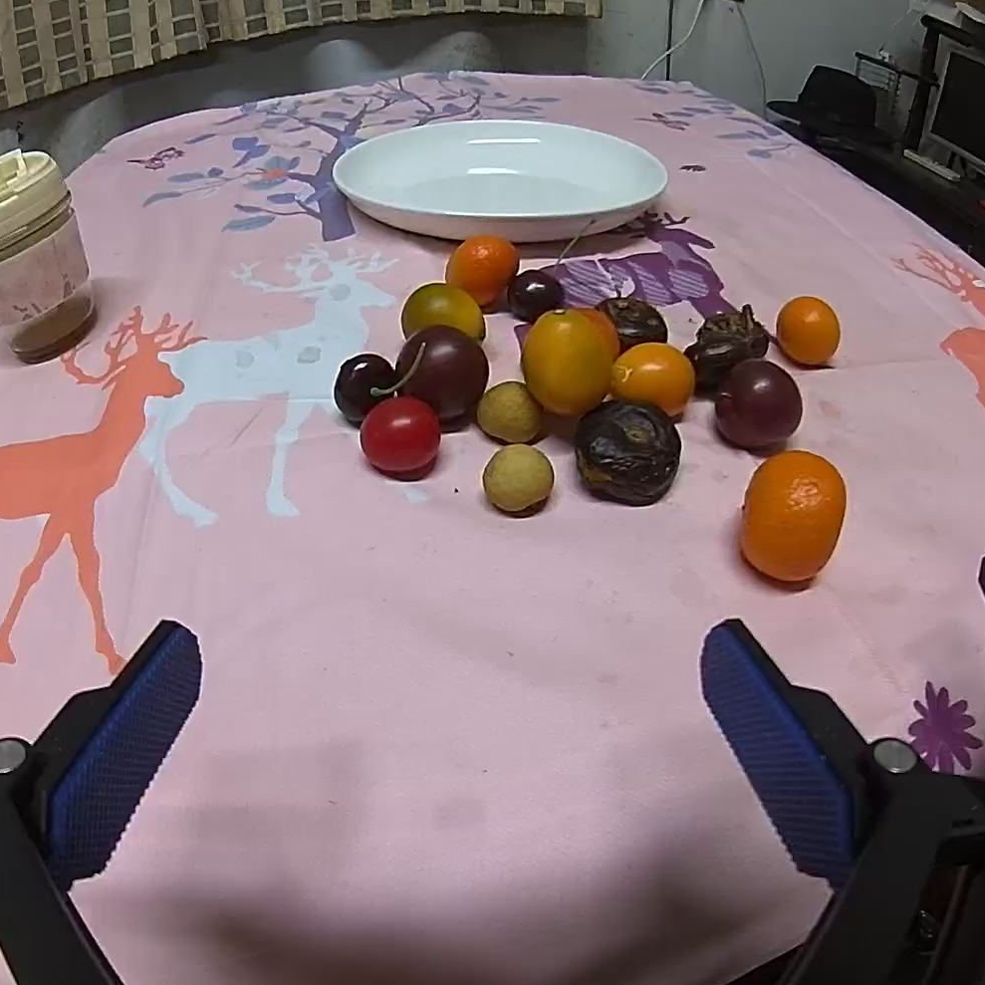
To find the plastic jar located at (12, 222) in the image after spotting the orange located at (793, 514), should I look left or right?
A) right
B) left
B) left
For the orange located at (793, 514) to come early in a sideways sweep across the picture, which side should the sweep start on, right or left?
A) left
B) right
B) right
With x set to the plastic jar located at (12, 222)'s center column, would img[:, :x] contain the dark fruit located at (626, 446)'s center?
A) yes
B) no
B) no
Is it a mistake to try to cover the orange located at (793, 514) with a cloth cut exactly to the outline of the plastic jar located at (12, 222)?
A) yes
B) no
B) no
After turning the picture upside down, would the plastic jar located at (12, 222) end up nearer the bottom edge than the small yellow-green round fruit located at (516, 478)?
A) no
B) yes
B) yes
